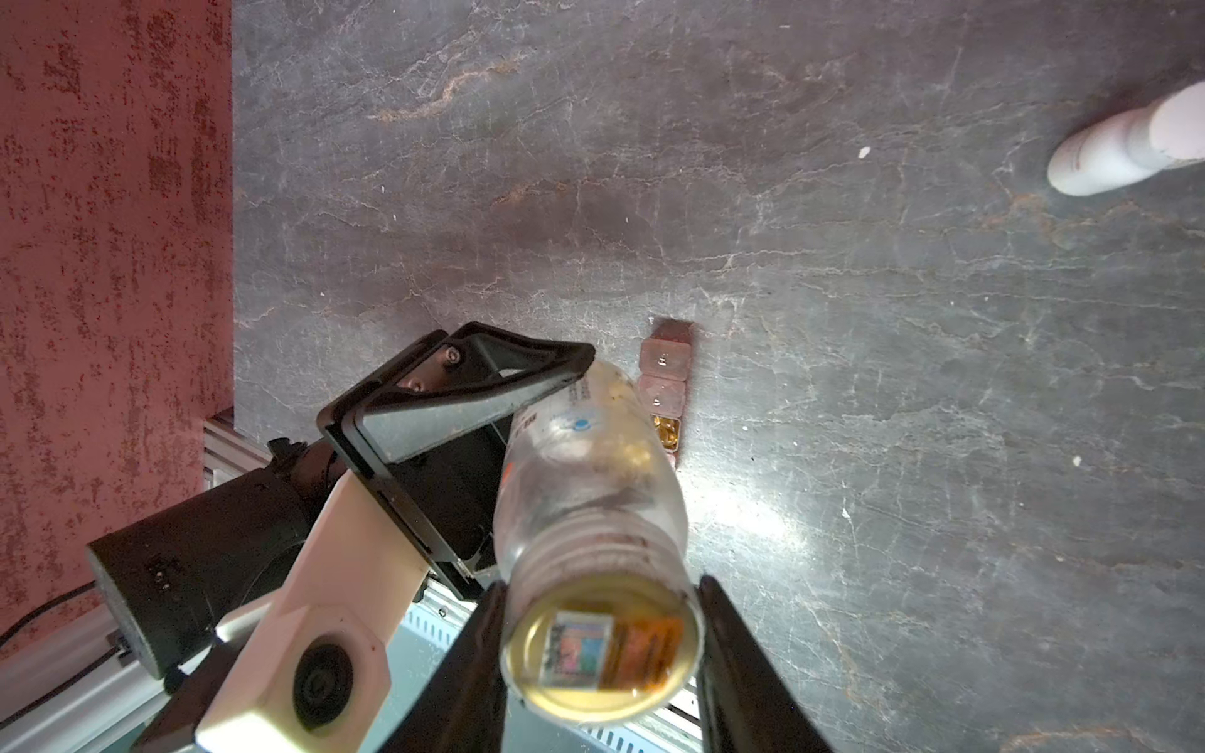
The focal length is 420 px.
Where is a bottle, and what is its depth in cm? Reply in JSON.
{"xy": [604, 615], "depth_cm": 7.8}
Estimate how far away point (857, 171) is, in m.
0.292
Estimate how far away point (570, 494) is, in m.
0.096
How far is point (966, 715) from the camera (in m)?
0.321
